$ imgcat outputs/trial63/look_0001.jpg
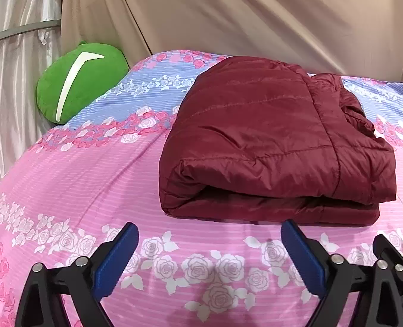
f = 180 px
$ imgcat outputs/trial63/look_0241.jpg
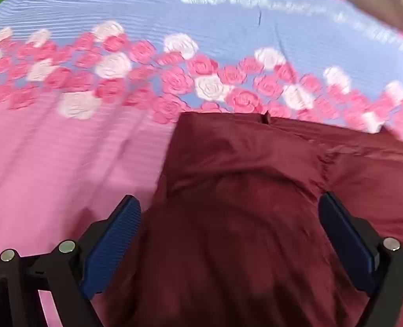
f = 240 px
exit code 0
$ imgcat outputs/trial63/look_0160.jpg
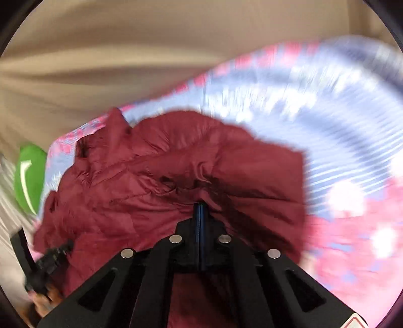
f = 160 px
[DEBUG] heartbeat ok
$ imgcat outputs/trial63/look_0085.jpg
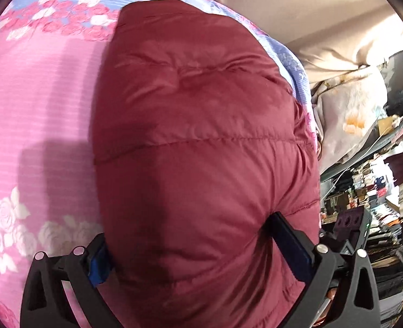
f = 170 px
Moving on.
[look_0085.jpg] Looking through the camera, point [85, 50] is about 11.5 cm away.
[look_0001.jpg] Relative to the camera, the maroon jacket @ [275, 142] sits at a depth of 13.4 cm.
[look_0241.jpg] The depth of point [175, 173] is 15.5 cm.
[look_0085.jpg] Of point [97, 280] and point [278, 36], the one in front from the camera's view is point [97, 280].
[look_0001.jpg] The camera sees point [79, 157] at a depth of 28.8 cm.
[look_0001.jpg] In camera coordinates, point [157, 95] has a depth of 46.0 cm.
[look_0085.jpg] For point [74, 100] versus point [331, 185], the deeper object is point [331, 185].
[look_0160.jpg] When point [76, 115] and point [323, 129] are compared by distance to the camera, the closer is point [323, 129].
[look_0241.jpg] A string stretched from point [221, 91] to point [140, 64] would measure 8.6 cm.
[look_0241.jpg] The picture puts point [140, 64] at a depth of 22.0 cm.
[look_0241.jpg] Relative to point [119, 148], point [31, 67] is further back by 3.1 cm.
